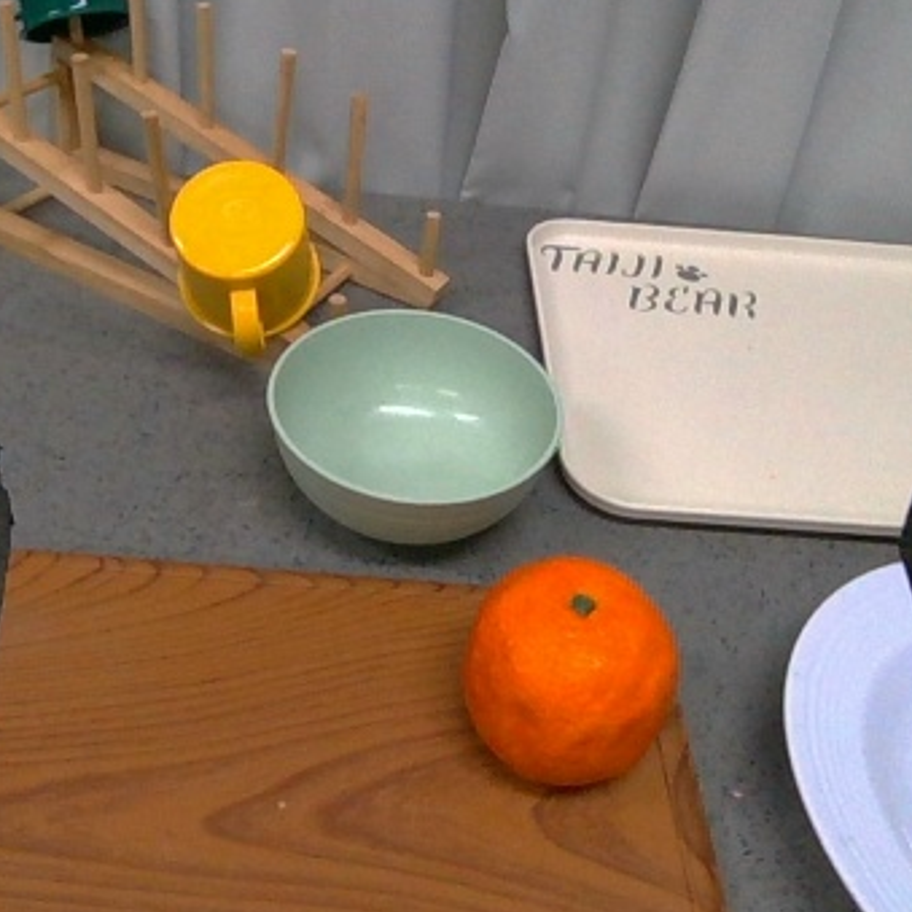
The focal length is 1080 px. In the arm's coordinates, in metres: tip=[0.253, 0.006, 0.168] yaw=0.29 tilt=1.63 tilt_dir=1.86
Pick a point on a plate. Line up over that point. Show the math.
Plate: pixel (891, 811)
Going straight down, the gripper lands: below the image
Gap right in the image ≈ 0.194 m
Gap up in the image ≈ 0.179 m
Image right, in the arm's axes = (cos(yaw), sin(yaw)) = (cos(0.29), sin(0.29)) = (0.958, 0.286)
Image up, in the arm's axes = (-sin(yaw), cos(yaw)) = (-0.286, 0.958)
Move = gap right × image right + gap up × image up = 0.194 × (0.958, 0.286) + 0.179 × (-0.286, 0.958) = (0.135, 0.227) m
New position = tip + move = (0.253, 0.006) + (0.135, 0.227) = (0.388, 0.233) m
Distance to move = √(0.135² + 0.227²) = 0.264 m
Already lined up (within 0.02 m)? 0.264 ≥ 0.02, so no
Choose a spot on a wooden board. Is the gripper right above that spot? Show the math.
Wooden board: pixel (208, 746)
Going straight down, the gripper lands: below the image
Gap right in the image ≈ -0.053 m
Gap up in the image ≈ 0.197 m
Image right, in the arm's axes = (cos(yaw), sin(yaw)) = (cos(0.29), sin(0.29)) = (0.958, 0.286)
Image up, in the arm's axes = (-sin(yaw), cos(yaw)) = (-0.286, 0.958)
Move = gap right × image right + gap up × image up = -0.053 × (0.958, 0.286) + 0.197 × (-0.286, 0.958) = (-0.107, 0.174) m
New position = tip + move = (0.253, 0.006) + (-0.107, 0.174) = (0.146, 0.180) m
Distance to move = √((-0.107)² + 0.174²) = 0.204 m
Lined up (within 0.02 m)? 0.204 ≥ 0.02, so no
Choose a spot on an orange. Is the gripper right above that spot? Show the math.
Orange: pixel (574, 652)
Going straight down, the gripper lands: below the image
Gap right in the image ≈ 0.073 m
Gap up in the image ≈ 0.189 m
Image right, in the arm's axes = (cos(yaw), sin(yaw)) = (cos(0.29), sin(0.29)) = (0.958, 0.286)
Image up, in the arm's axes = (-sin(yaw), cos(yaw)) = (-0.286, 0.958)
Move = gap right × image right + gap up × image up = 0.073 × (0.958, 0.286) + 0.189 × (-0.286, 0.958) = (0.016, 0.202) m
New position = tip + move = (0.253, 0.006) + (0.016, 0.202) = (0.269, 0.208) m
Distance to move = √(0.016² + 0.202²) = 0.203 m
Lined up (within 0.02 m)? 0.203 ≥ 0.02, so no
